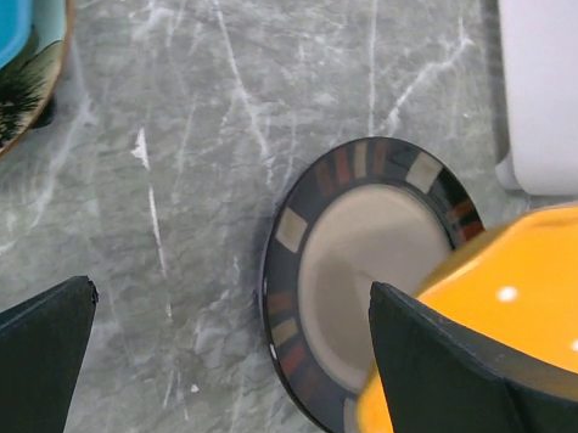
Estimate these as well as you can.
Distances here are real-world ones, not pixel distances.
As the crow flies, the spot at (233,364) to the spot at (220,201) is 0.11m.
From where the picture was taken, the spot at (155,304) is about 0.30m away.
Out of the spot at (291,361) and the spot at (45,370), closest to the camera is the spot at (45,370).
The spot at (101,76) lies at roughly 0.29m from the camera.
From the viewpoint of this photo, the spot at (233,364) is 0.33m away.
